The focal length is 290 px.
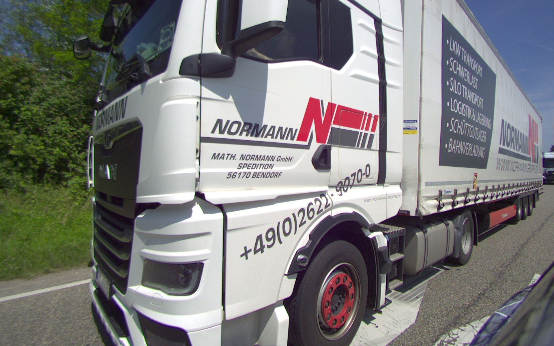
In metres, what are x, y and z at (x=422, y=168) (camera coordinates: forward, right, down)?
(3.40, 1.77, -0.02)

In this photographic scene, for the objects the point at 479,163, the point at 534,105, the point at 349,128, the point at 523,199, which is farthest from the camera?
the point at 534,105

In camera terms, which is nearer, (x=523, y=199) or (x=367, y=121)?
(x=367, y=121)

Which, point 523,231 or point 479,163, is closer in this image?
point 479,163

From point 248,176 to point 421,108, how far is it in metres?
2.52

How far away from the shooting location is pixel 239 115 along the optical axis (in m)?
2.03

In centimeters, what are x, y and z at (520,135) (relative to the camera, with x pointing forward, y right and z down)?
(743, 642, -86)

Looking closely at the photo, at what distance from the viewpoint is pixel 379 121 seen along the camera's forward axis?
278cm

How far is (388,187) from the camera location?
2.96 metres

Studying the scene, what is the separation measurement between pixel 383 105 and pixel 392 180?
0.75 metres

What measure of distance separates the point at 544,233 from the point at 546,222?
8.17 ft

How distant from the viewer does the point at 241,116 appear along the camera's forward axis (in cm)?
203

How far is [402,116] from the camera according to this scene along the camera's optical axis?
311 centimetres

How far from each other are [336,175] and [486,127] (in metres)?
4.34

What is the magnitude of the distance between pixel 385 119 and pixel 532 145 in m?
9.25

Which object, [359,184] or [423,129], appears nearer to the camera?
[359,184]

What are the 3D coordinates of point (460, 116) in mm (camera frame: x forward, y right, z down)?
(3948, 2582, -701)

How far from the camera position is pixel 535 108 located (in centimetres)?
1003

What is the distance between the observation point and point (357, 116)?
2562 mm

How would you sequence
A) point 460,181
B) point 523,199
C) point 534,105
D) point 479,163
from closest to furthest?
point 460,181
point 479,163
point 523,199
point 534,105

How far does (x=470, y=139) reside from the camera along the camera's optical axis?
4296mm

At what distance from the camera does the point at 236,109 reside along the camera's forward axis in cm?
175

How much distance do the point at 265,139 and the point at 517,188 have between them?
8592 mm
